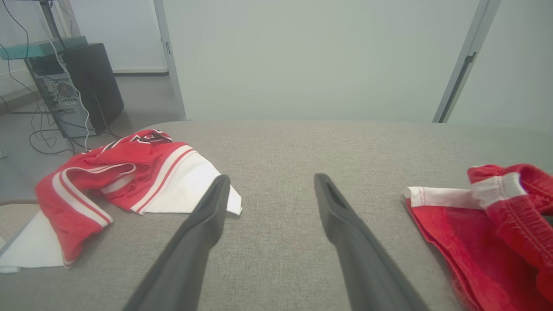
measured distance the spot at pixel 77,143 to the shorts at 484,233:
1654 mm
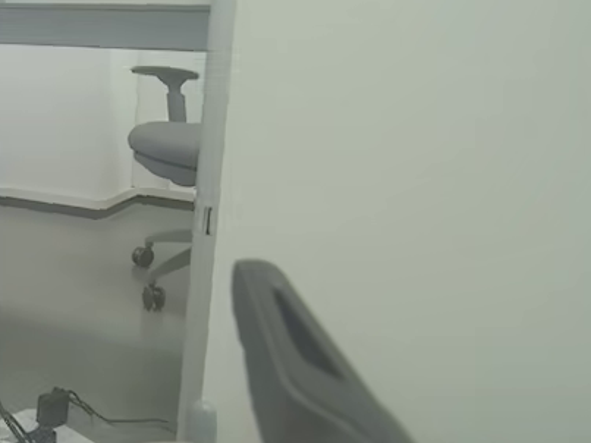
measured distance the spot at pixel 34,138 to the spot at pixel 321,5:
2563 mm
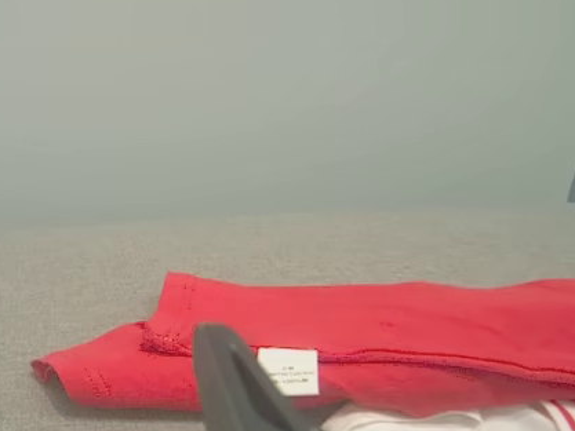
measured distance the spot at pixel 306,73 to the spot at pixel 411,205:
232 mm
